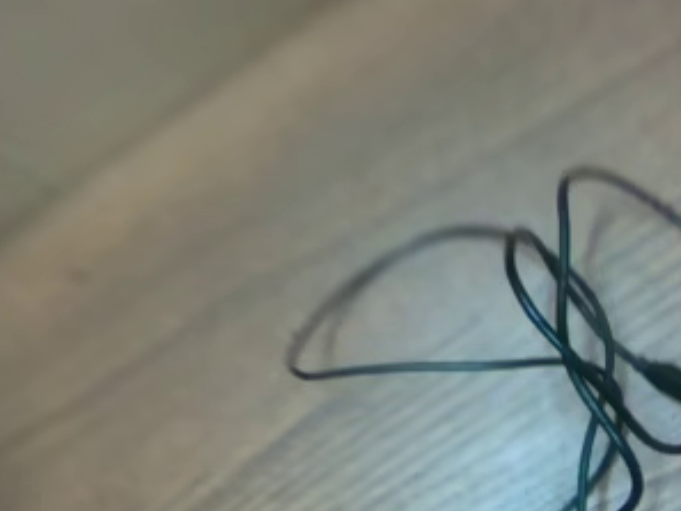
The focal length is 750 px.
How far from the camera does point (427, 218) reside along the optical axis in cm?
46.6

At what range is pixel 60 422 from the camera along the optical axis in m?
0.514

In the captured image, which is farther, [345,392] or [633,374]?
[345,392]

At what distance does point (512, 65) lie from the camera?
479 mm

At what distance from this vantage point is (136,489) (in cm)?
47.6

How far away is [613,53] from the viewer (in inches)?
18.01

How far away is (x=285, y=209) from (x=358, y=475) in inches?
7.19

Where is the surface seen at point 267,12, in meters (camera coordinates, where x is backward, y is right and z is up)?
(-0.530, -0.052, 0.170)

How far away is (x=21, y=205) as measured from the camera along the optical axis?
0.578 metres

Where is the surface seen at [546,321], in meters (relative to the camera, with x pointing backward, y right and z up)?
(-0.419, 0.116, -0.038)

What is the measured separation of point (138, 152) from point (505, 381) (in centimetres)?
32.5

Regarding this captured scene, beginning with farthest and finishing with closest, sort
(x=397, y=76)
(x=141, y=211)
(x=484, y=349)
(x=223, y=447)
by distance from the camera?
(x=141, y=211)
(x=397, y=76)
(x=223, y=447)
(x=484, y=349)

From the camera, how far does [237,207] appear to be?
0.519m

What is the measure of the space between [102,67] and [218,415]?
0.248 metres

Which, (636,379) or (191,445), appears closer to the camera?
(636,379)

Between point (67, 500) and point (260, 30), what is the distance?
1.159 feet

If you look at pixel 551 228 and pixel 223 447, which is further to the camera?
pixel 223 447

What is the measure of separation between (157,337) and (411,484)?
0.203m

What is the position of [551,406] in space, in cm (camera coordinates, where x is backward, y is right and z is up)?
(-40.4, 11.5, -8.3)

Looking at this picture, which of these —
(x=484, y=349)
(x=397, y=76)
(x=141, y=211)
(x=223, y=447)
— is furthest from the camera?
(x=141, y=211)

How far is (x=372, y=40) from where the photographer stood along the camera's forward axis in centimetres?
52.4

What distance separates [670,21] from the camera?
451 mm

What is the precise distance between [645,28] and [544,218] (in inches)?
5.24
